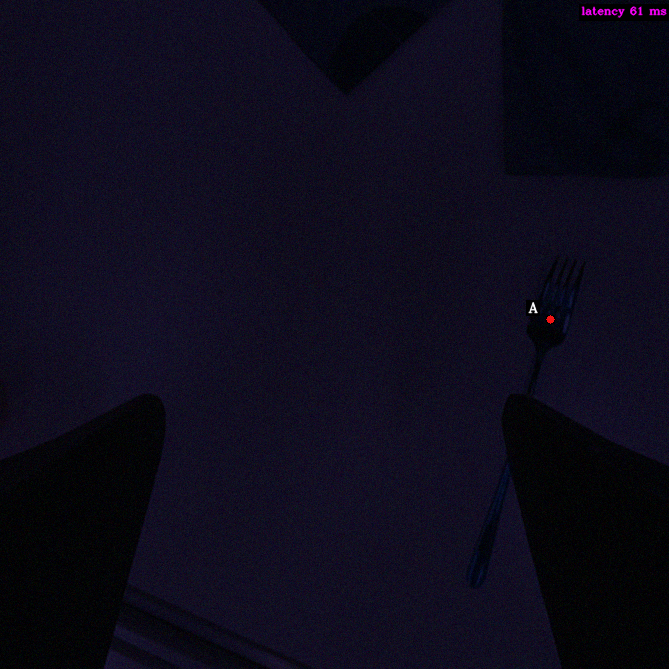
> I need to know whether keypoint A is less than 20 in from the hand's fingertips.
Yes
